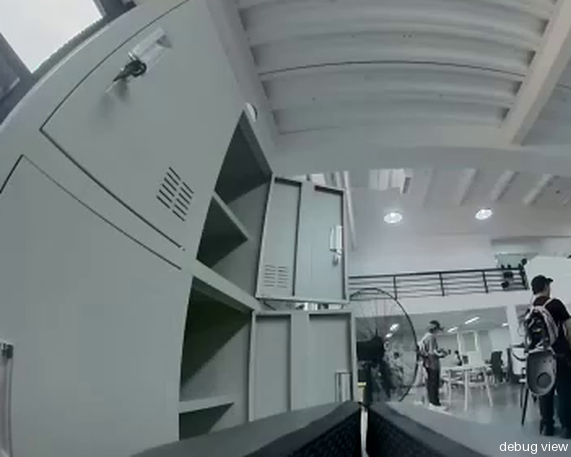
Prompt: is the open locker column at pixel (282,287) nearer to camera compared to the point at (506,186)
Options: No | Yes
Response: Yes

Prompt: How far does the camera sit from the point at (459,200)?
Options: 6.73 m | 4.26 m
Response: 4.26 m

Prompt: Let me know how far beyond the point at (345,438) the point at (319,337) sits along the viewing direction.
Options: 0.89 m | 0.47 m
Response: 0.47 m

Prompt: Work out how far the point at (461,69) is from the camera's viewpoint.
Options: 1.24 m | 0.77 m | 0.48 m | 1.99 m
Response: 1.24 m

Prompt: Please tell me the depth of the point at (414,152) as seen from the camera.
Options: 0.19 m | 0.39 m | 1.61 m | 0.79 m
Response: 1.61 m

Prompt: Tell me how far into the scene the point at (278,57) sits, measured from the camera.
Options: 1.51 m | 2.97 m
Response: 1.51 m

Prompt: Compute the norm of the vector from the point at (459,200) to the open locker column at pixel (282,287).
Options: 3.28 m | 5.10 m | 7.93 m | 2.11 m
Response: 5.10 m

